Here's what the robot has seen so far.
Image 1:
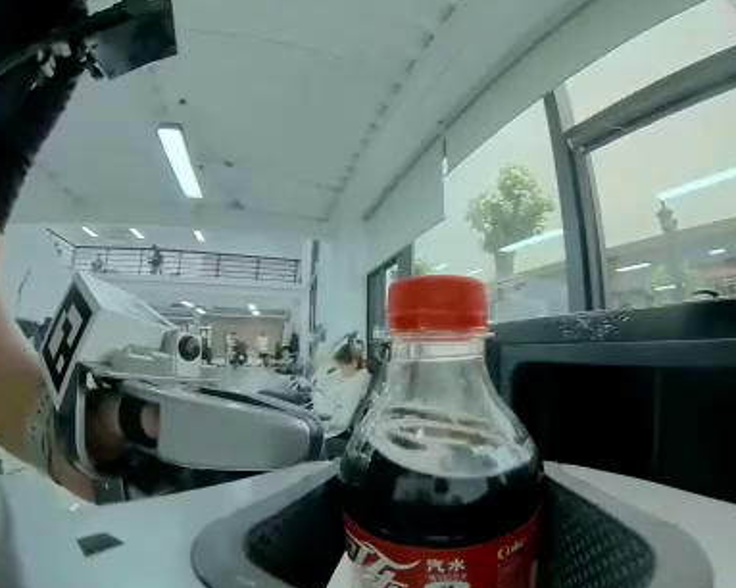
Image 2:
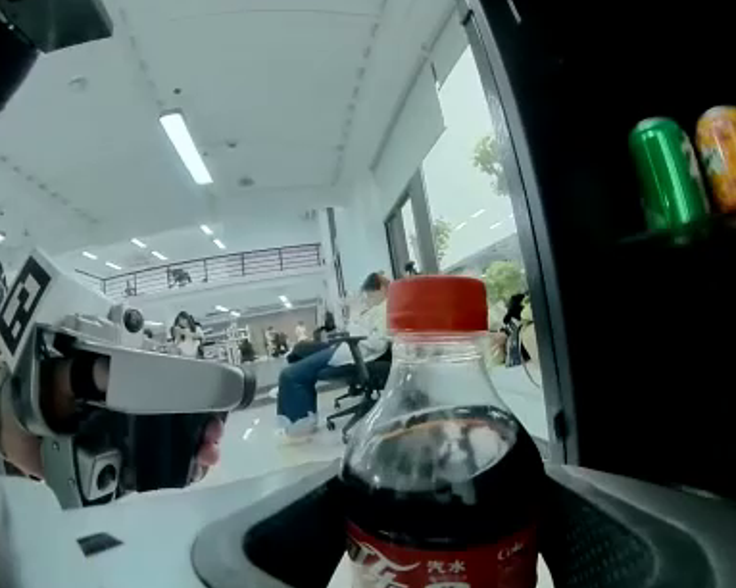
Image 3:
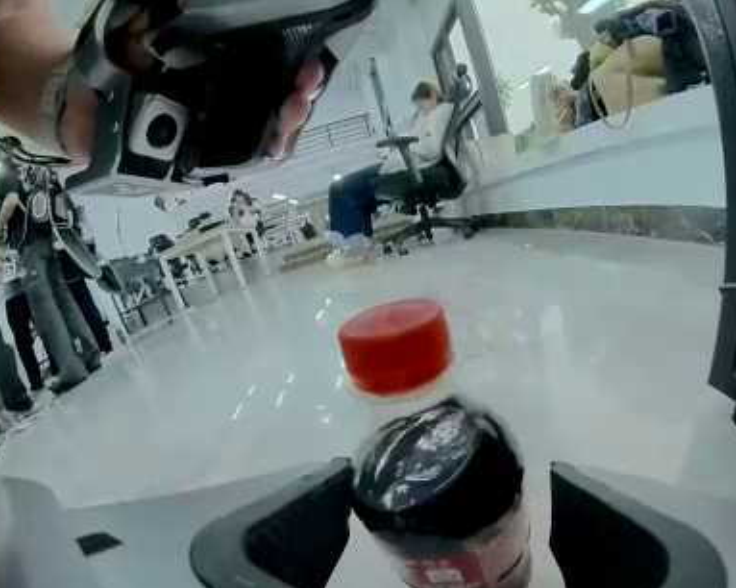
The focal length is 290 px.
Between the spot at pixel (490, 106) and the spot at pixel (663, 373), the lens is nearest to the spot at pixel (663, 373).
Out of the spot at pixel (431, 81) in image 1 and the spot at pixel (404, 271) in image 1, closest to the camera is the spot at pixel (431, 81) in image 1.
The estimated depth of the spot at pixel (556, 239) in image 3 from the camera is 3.2ft.
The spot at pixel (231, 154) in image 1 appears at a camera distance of 9.2ft.
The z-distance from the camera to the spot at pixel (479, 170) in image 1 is 5.2ft.
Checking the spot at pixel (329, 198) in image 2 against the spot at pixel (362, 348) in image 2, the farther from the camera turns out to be the spot at pixel (329, 198) in image 2.
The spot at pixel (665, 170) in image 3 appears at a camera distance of 1.7ft.
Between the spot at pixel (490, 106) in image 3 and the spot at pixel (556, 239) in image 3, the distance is 4.9ft.
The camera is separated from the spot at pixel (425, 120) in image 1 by 6.3ft.
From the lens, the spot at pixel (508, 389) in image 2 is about 3.6ft away.
